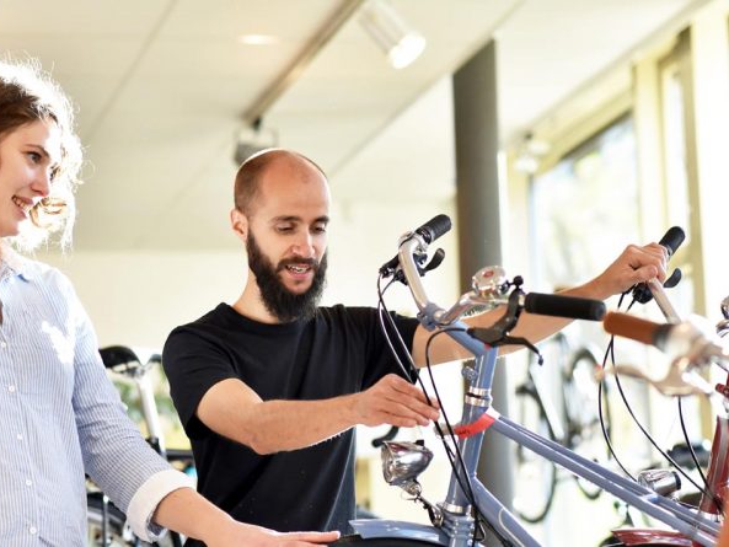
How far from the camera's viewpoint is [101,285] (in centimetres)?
919

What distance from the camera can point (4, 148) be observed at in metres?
1.95

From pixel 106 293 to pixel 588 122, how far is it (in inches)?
141

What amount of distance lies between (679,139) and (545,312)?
199 inches

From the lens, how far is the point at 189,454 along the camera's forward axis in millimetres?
3908

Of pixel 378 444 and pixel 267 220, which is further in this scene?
pixel 378 444

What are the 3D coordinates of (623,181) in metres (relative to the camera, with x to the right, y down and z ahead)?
(1.36, -0.48, 7.16)

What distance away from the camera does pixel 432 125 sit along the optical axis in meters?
7.20

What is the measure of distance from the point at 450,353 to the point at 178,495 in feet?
2.29

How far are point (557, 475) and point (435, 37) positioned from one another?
9.20 feet

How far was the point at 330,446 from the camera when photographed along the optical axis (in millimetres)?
2341

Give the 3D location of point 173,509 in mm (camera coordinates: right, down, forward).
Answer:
(-268, 332, 1902)

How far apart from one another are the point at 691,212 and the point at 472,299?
4488 mm

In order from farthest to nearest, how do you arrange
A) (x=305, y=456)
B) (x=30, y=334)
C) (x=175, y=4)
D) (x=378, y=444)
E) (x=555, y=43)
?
(x=555, y=43) > (x=175, y=4) > (x=378, y=444) > (x=305, y=456) > (x=30, y=334)

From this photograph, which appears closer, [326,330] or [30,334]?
[30,334]

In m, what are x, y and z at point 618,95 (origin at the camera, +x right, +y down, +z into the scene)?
(1.32, -0.93, 7.07)

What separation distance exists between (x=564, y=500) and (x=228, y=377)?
246 inches

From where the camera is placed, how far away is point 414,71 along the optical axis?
18.7ft

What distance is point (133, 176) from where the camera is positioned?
24.5 ft

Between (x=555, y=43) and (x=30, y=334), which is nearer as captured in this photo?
(x=30, y=334)

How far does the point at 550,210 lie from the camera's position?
818 cm

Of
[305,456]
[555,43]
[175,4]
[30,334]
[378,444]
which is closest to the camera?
[30,334]

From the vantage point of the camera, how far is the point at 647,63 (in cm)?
651
